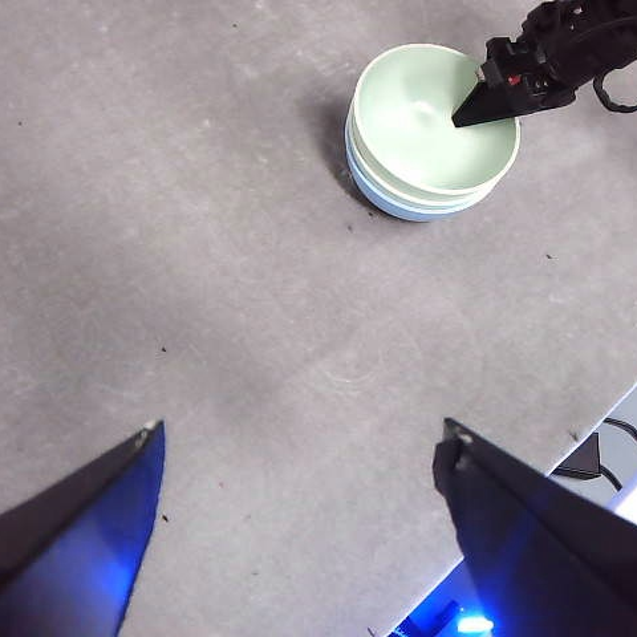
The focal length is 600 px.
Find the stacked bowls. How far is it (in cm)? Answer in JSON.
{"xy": [430, 134], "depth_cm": 53.7}
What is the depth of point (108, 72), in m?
0.56
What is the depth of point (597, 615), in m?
0.07
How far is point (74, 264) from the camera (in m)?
0.48
